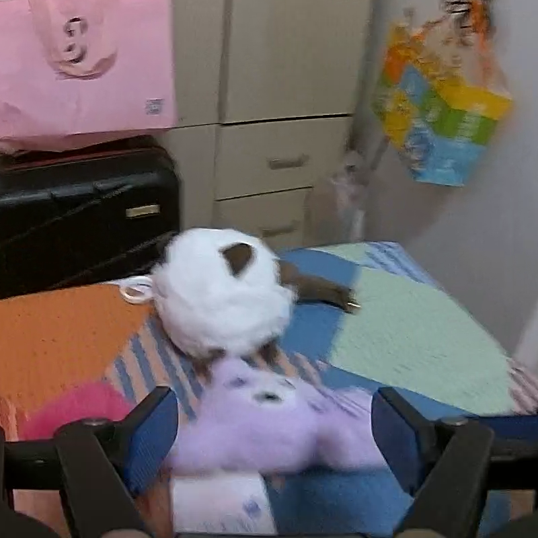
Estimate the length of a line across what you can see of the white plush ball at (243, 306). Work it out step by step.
True size ~ 8.4 cm
Edge pixels: (205, 377), (273, 252)
Size in the image = sqrt((273 - 205)**2 + (377 - 252)**2) = 142 px
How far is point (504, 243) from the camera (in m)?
0.807
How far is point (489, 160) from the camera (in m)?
0.800
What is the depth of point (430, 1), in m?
0.858
